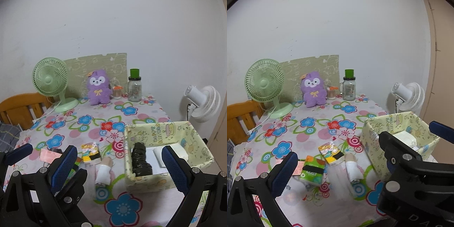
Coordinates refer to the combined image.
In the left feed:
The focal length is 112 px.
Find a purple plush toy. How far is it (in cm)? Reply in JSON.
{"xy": [99, 87], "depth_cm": 61.2}
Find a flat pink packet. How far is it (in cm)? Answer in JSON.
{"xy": [49, 156], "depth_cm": 26.7}
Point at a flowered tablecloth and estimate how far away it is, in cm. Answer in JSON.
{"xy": [91, 131], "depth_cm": 43.4}
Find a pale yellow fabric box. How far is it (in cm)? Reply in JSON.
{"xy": [198, 149], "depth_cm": 22.1}
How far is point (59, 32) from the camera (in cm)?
49.5
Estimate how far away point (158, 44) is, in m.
0.591
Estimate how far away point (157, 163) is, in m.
0.281
